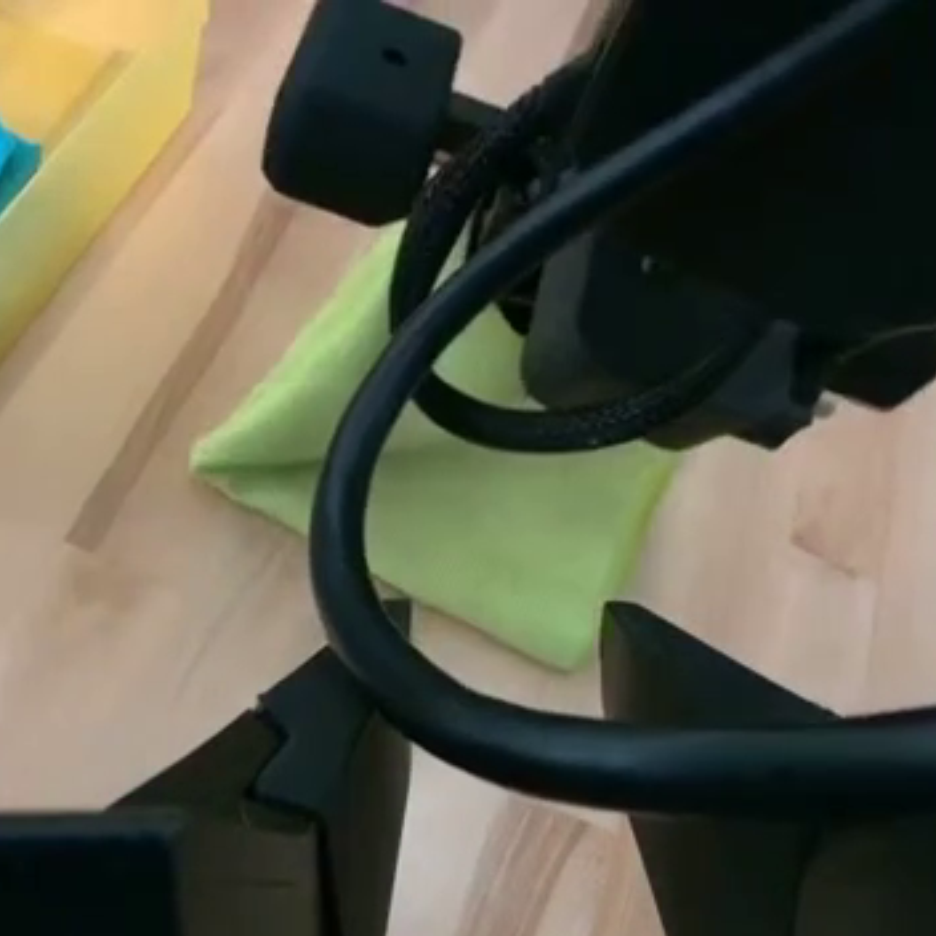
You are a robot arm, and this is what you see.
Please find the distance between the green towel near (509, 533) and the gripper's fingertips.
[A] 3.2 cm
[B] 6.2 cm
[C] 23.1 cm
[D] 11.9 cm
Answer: C
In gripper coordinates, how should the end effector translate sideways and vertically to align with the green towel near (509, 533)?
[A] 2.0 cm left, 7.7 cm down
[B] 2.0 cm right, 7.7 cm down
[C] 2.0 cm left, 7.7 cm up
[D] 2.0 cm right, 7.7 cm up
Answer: B
